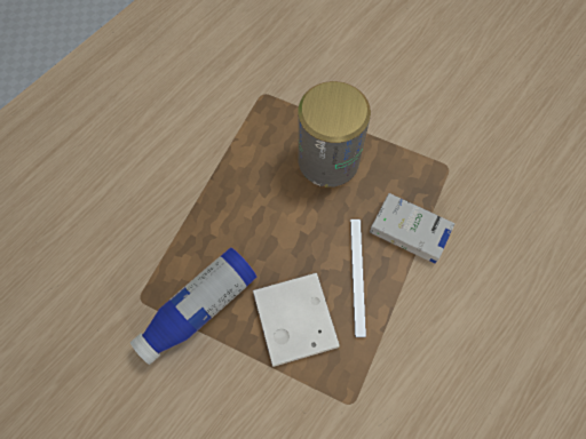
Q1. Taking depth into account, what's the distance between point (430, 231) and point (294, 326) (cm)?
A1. ~18 centimetres

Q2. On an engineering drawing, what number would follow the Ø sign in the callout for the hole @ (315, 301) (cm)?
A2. ~1 centimetre

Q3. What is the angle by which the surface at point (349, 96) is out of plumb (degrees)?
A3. ~90 deg

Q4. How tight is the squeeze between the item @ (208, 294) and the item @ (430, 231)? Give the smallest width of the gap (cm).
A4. ~14 centimetres

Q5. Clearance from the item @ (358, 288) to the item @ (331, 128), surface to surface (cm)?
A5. ~5 centimetres

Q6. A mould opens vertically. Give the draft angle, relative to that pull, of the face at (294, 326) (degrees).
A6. ~89 deg

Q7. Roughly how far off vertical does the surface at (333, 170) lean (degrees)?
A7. ~0 deg

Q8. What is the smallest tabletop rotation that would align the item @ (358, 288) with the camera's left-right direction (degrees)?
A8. ~90 deg

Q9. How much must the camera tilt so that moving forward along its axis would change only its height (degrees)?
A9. ~22 deg

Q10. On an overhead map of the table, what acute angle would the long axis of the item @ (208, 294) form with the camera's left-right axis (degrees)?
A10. ~43 deg

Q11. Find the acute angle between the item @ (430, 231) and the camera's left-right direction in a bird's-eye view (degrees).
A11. ~28 deg

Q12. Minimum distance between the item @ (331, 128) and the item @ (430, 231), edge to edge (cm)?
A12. ~5 centimetres

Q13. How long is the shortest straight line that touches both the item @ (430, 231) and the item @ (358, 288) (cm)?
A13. ~1 centimetre

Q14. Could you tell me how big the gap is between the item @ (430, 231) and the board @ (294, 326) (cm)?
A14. ~8 centimetres

